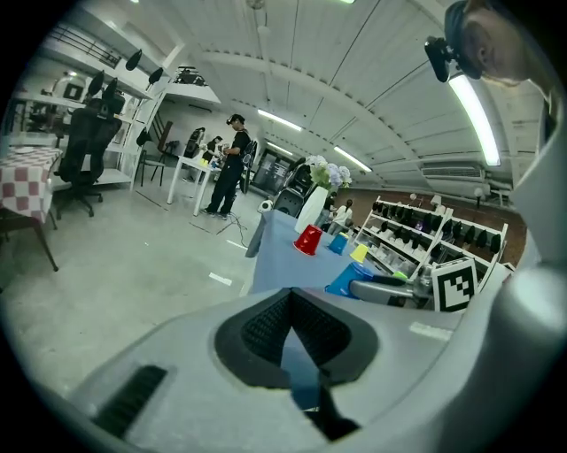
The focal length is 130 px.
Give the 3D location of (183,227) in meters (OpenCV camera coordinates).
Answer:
(-1.314, 0.062, 1.438)

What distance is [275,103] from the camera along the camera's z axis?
9.226 ft

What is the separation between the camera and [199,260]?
3.790 feet

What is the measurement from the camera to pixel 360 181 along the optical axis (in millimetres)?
5190

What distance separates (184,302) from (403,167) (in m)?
4.622

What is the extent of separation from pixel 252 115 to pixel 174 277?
17.023ft

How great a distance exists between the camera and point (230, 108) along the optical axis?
12.018 feet

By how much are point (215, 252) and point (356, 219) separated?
464.3cm

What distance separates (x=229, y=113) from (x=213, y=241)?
478.6 cm

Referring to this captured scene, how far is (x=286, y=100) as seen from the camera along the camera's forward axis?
2.518 metres

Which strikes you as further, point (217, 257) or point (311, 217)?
point (217, 257)

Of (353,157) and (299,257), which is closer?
(299,257)

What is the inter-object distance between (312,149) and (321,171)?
525.0cm

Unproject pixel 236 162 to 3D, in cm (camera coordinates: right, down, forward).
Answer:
(-80.0, -95.2, 191.6)

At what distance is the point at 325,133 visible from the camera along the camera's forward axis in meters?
3.320

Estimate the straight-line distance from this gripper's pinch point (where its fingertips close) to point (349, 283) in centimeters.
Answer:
13.2

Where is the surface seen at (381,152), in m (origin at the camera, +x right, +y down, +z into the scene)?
(2.368, -1.791, 2.758)

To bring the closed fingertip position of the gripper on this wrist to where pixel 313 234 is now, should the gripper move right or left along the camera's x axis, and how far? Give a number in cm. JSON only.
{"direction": "right", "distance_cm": 6.4}

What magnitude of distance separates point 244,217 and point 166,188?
1.771 meters

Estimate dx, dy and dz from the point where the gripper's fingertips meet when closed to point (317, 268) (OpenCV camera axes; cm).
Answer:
(6.6, 6.1, 21.1)

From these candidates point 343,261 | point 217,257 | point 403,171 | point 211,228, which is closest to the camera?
point 343,261

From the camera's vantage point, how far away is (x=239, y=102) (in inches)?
125.39

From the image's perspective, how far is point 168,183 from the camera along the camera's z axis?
7.639ft

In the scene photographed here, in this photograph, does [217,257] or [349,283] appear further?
[217,257]

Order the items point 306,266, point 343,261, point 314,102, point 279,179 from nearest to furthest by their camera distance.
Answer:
point 306,266 → point 343,261 → point 314,102 → point 279,179

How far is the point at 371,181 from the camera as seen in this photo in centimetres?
454.7

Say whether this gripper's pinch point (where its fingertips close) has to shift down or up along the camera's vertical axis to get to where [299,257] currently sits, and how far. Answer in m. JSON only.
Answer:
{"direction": "down", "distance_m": 0.035}
